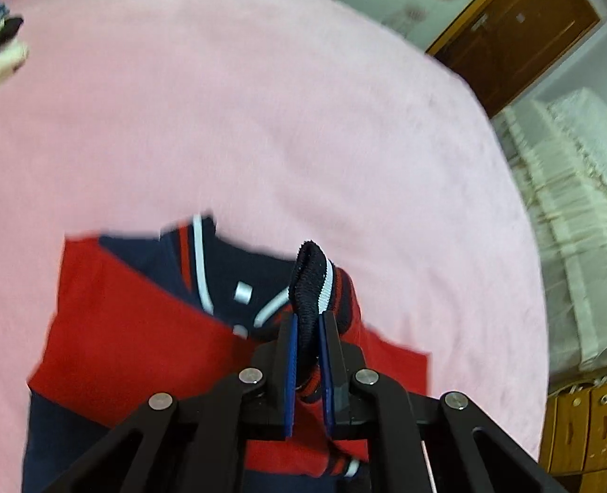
(1) Which is nearer to the camera, would you say: the surface at x=376, y=336 or the surface at x=244, y=322?
Solution: the surface at x=244, y=322
(2) Give me the range from the camera to the surface at x=402, y=172.
Solution: approximately 41.6 centimetres
(3) In terms of distance from the camera, does the surface at x=393, y=133 exceed the surface at x=209, y=79?
Solution: yep
